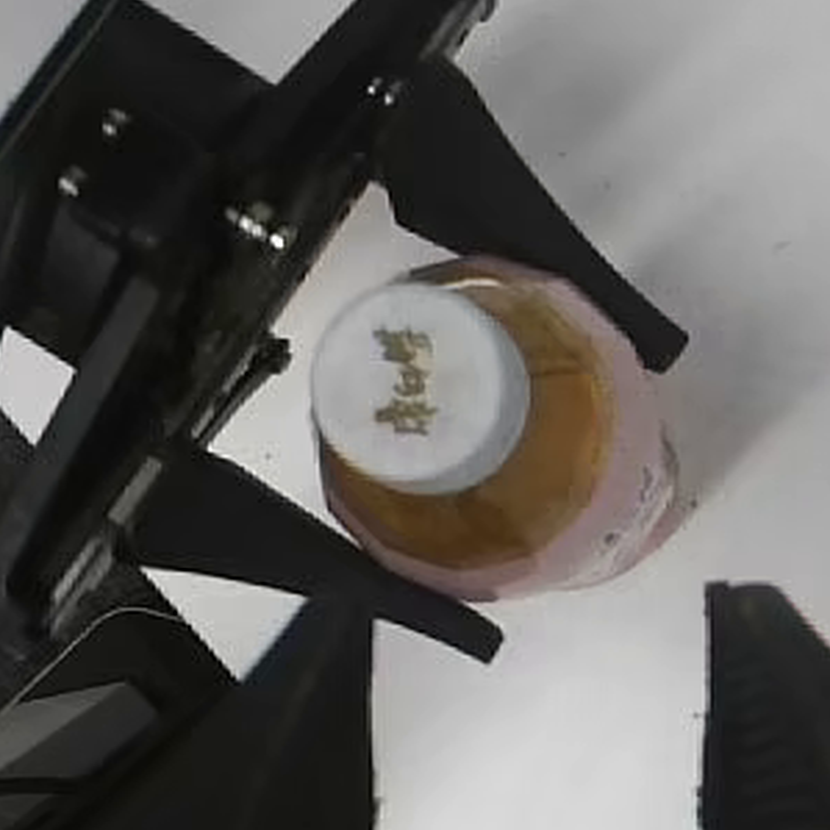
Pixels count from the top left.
Determine whether the cap is narrower than 1.4 centimeters. Answer yes or no.
=> No
Find the real distance, not the image one, between the bottle at (495, 451) and the cap at (420, 378). I need it in cm.
=> 1.6 centimeters
Depth reading at the cap? I need it in cm.
=> 19.4 centimeters
